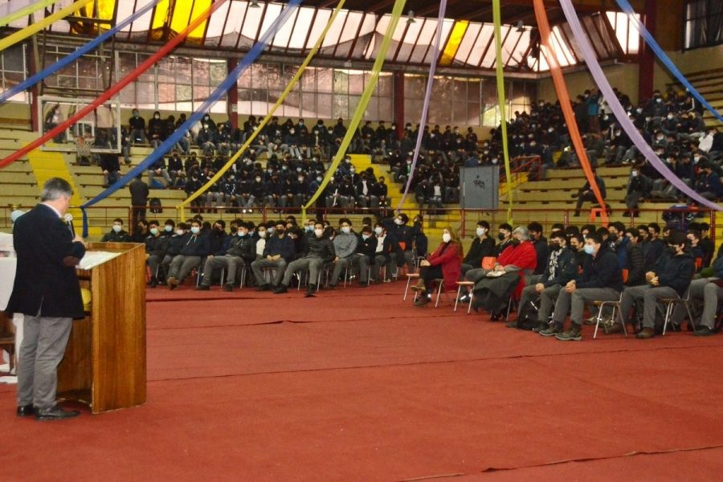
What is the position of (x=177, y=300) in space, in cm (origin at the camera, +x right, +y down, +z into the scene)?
(-286, 92, 1315)

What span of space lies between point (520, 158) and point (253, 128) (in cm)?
819

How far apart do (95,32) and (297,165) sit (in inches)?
252

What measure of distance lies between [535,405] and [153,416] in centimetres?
266

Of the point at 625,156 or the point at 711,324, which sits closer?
the point at 711,324

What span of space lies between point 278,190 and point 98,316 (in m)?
16.2

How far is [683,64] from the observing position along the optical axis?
2914 cm

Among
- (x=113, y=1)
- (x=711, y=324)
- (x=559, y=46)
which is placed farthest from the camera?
(x=559, y=46)

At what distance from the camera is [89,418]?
5570 mm

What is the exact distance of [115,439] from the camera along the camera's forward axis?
5090 millimetres

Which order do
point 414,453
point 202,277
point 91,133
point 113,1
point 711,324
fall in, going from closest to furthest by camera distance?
1. point 414,453
2. point 711,324
3. point 202,277
4. point 91,133
5. point 113,1

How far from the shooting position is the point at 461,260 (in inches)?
488

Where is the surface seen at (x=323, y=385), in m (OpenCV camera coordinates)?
(-0.30, 1.14, 6.67)

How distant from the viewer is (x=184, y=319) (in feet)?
35.4

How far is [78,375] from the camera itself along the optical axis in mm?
6145

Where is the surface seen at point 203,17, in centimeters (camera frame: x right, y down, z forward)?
(-199, -282, 1062)

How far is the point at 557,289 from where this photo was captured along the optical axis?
384 inches

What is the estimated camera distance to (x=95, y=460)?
4.65 metres

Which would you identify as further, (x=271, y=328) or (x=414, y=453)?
(x=271, y=328)

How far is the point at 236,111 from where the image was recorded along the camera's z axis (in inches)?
1128

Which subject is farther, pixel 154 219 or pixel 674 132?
pixel 674 132

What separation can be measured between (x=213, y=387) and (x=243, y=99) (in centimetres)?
2376

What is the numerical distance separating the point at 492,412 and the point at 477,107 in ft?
92.2
